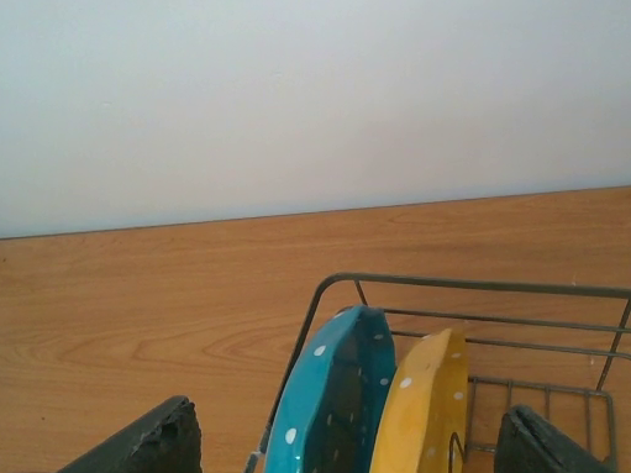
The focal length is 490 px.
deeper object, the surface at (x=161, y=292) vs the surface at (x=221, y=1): The surface at (x=161, y=292)
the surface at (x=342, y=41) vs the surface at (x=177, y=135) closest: The surface at (x=342, y=41)
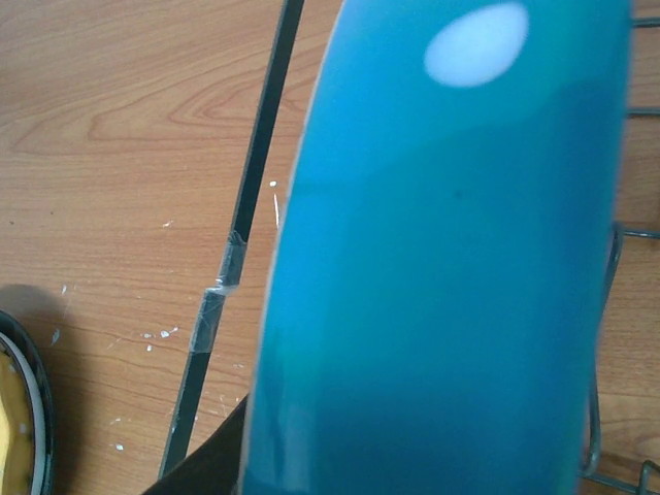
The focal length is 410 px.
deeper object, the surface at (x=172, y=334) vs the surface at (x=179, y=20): The surface at (x=179, y=20)
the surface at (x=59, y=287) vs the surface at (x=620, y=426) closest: The surface at (x=620, y=426)
